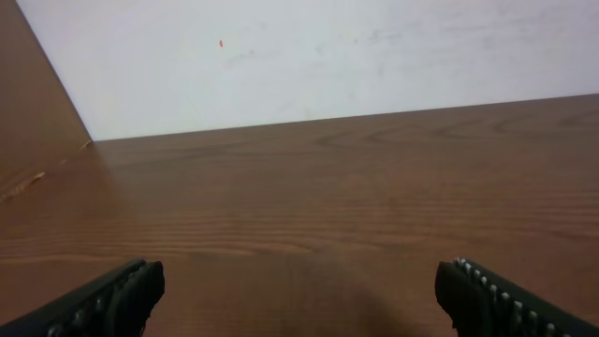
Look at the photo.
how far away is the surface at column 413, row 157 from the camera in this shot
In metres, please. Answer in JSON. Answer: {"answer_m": 0.456}
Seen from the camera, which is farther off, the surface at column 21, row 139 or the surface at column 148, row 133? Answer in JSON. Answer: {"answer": "surface at column 148, row 133"}
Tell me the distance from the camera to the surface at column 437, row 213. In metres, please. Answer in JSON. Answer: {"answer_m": 0.348}
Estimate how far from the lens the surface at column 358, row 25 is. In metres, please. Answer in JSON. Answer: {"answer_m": 0.525}
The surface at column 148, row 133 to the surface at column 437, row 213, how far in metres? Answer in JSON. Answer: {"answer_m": 0.603}
